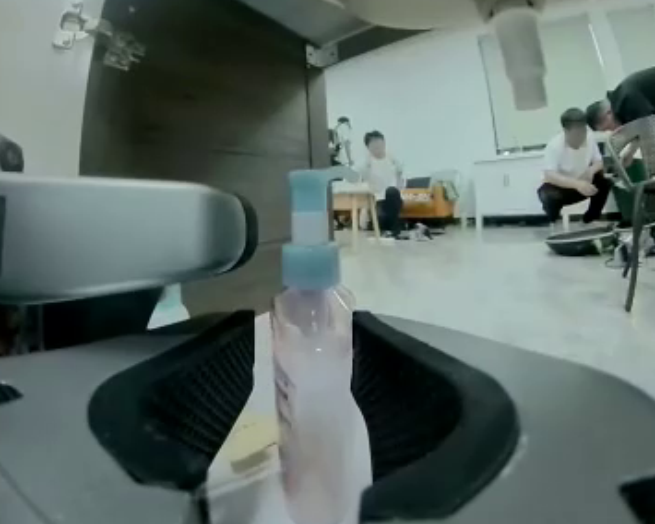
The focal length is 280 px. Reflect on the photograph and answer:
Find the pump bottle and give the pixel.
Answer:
(316, 408)

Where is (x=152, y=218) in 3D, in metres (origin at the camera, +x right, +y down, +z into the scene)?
(-0.049, -0.010, 0.069)

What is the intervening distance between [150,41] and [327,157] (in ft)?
1.279

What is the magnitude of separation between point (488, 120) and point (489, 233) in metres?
1.520

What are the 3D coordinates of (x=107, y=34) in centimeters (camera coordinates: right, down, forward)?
(-23.1, -22.2, 17.2)

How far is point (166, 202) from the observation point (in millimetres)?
71

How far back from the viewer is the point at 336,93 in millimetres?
4011

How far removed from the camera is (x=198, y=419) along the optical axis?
0.259 ft

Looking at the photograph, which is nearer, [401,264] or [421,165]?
[401,264]

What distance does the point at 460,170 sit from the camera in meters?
3.361

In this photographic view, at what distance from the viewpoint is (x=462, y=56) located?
2903 millimetres

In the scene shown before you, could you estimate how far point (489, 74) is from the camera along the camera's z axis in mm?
2818

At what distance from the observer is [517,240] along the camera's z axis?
2.260m

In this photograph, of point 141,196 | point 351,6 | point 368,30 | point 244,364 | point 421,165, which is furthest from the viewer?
point 421,165

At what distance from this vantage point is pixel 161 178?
11.41 inches

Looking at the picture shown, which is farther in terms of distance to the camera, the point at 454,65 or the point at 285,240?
the point at 454,65

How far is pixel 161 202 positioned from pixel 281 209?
0.399 m

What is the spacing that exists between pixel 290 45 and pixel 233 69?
0.170 m
